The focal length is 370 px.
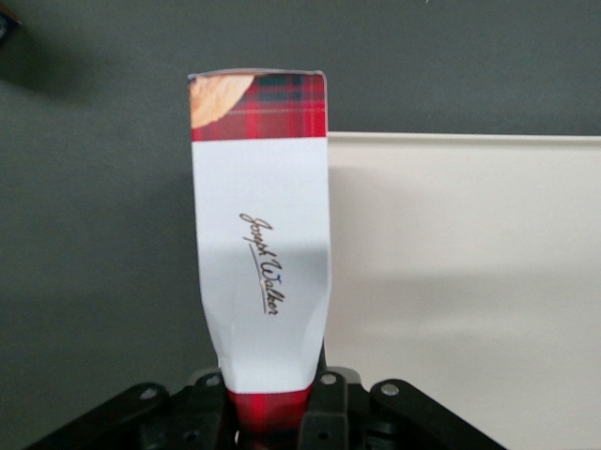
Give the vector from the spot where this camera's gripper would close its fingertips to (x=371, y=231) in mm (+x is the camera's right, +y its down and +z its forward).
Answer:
(62, -52, 103)

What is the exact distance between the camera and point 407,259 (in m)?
0.27

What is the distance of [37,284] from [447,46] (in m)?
0.34

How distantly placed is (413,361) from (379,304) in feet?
0.18

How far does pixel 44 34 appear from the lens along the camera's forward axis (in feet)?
0.80

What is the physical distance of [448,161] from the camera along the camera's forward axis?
26.9 centimetres

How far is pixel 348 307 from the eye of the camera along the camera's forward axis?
27.2cm

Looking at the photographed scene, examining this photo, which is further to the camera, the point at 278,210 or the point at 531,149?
the point at 531,149

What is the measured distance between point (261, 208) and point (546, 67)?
0.29m

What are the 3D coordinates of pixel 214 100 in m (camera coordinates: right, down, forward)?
(-0.020, -0.030, 0.084)

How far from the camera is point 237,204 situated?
0.09 m

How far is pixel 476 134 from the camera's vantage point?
26.9cm

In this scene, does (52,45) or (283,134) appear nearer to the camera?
(283,134)

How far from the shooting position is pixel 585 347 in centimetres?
29.3

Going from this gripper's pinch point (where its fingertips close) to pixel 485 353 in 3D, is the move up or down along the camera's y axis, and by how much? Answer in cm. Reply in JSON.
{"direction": "down", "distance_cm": 4.6}

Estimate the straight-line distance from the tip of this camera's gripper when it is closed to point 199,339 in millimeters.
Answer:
129

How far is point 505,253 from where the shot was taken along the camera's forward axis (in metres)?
0.28

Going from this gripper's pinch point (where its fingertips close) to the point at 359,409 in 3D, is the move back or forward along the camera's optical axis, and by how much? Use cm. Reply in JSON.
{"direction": "back", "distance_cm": 5.6}

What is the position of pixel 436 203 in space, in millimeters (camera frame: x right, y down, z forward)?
(99, -19, 269)

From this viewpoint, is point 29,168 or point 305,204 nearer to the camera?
point 305,204

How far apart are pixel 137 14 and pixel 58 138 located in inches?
3.93

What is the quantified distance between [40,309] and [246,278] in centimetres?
24.4

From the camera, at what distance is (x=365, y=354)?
27.4cm

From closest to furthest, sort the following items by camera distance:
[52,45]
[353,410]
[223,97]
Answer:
[223,97] < [353,410] < [52,45]

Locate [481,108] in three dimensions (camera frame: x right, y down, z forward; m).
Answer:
(0.132, -0.090, 0.268)

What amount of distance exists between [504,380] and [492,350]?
0.03m

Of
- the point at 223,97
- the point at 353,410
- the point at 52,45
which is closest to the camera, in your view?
the point at 223,97
